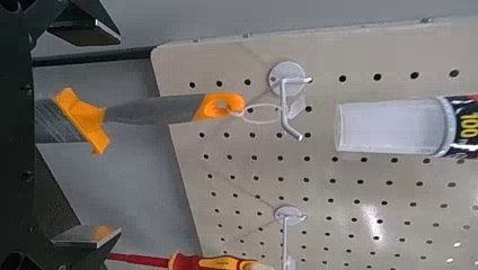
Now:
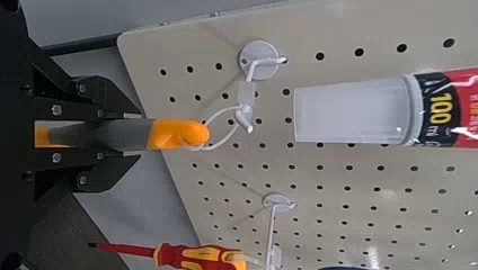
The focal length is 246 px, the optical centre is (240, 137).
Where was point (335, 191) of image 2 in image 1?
[345, 204]
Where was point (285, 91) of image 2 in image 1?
[308, 108]
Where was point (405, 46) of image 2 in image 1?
[417, 74]
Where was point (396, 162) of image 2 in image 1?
[403, 178]
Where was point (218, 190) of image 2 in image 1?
[230, 202]
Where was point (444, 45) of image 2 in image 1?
[450, 75]
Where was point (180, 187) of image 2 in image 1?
[192, 198]
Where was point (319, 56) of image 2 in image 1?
[342, 78]
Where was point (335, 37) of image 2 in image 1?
[357, 63]
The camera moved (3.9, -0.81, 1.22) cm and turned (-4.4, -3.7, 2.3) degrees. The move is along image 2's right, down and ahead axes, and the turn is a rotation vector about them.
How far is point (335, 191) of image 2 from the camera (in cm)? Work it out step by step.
In image 1: (345, 204)
Lens distortion: small
Without the rotation = (345, 204) rotated by (4.4, 3.7, -2.3) degrees = (365, 181)
Disparity in x = 365 − 335 = 30 px
Pixels from centre = 365 − 240 = 125 px
Depth = (focal length × move right − pixels from centre × move ahead) ÷ disparity = (246 × 3.9 − 125 × 1.22) ÷ 30 = (959.4 − 152.5) ÷ 30 = 806.9 ÷ 30 = 26.9 cm
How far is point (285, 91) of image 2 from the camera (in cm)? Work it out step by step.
In image 1: (308, 108)
Lens distortion: small
Without the rotation = (308, 108) rotated by (4.4, 3.7, -2.3) degrees = (325, 85)
Disparity in x = 325 − 285 = 40 px
Pixels from centre = 325 − 240 = 85 px
Depth = (focal length × move right − pixels from centre × move ahead) ÷ disparity = (246 × 3.9 − 85 × 1.22) ÷ 40 = (959.4 − 103.7) ÷ 40 = 855.7 ÷ 40 = 21.4 cm
